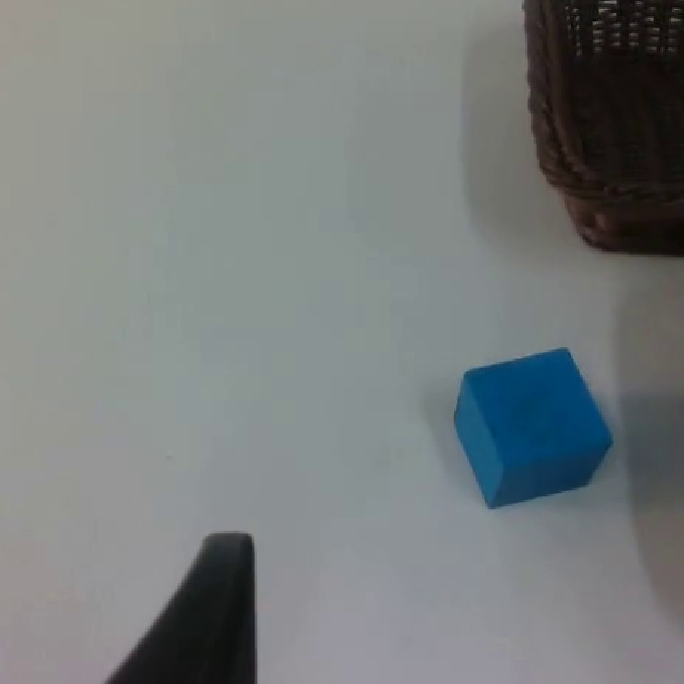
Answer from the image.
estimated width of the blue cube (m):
0.066
